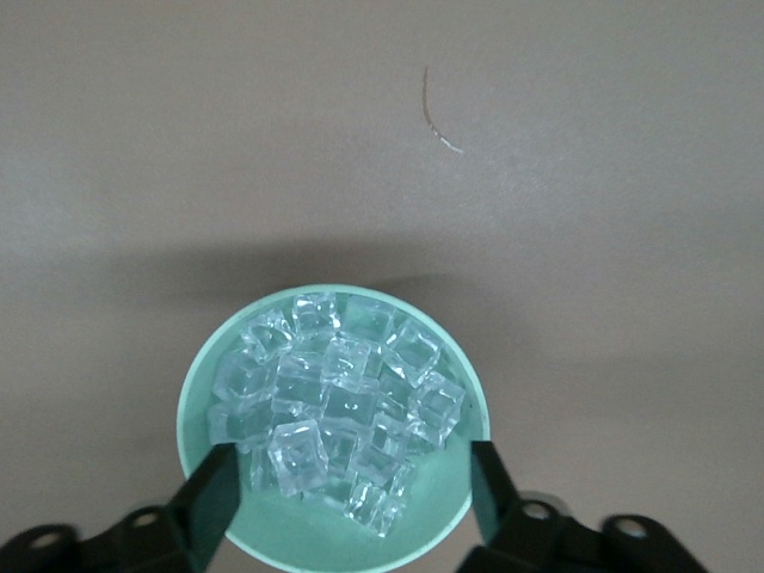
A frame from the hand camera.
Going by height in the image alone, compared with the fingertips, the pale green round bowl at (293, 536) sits lower.
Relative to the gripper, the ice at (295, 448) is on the left.
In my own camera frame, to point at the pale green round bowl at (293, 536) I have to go down.
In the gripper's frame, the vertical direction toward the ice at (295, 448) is down.
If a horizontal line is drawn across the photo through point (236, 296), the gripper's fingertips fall below it.
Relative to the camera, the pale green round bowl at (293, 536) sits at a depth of 22 centimetres.
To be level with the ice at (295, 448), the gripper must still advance 5 centimetres.
